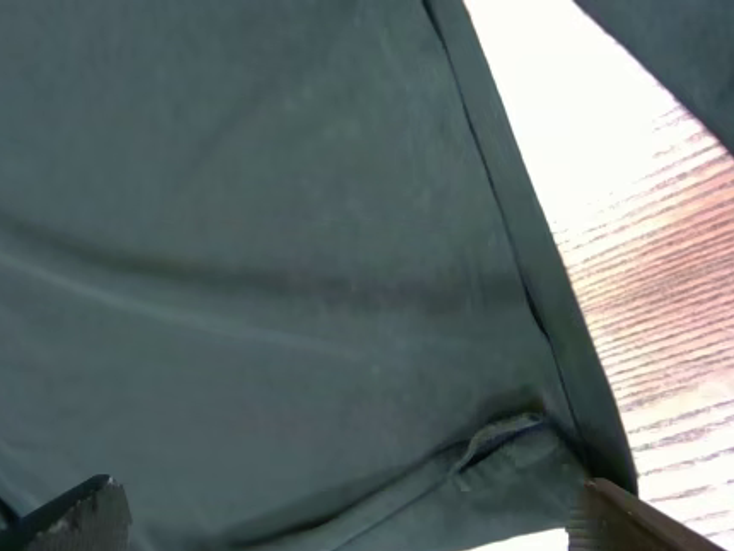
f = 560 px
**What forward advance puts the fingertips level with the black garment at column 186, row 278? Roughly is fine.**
about 178 millimeters

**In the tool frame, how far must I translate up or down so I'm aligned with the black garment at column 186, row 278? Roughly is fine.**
down by 29 millimeters

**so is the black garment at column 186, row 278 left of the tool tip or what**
yes

